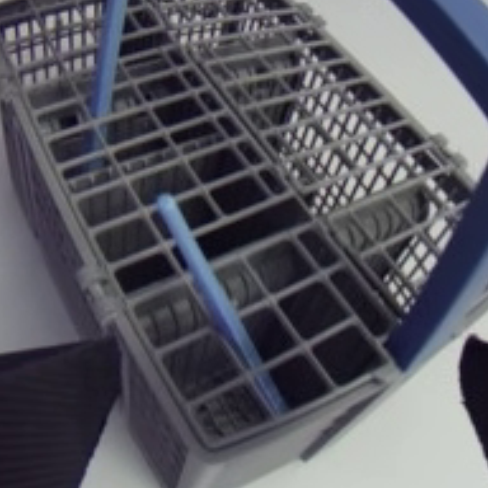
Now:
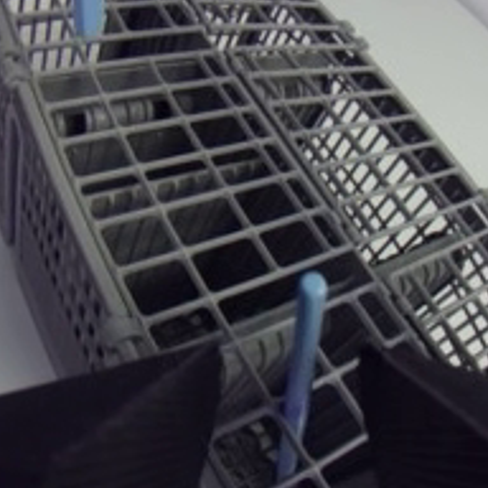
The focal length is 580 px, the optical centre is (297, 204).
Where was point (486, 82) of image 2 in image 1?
hidden
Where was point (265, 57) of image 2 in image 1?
[227, 45]
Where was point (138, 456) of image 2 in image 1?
on the gripper
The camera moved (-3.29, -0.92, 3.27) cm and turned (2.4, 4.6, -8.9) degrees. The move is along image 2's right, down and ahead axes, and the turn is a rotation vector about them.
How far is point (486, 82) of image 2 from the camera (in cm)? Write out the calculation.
In image 1: hidden, so can't triangulate
Depth ≈ 57.1 cm
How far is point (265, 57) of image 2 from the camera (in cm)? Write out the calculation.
In image 1: (227, 45)
Lens distortion: too large to triangulate
Depth ≈ 21.7 cm
